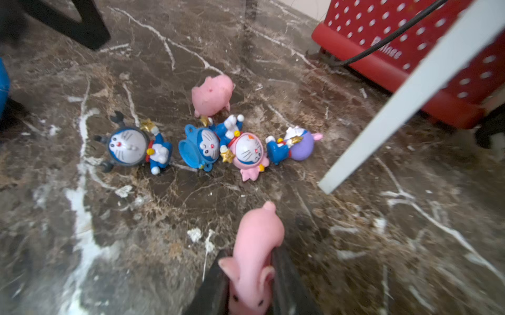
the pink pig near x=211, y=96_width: 41 mm
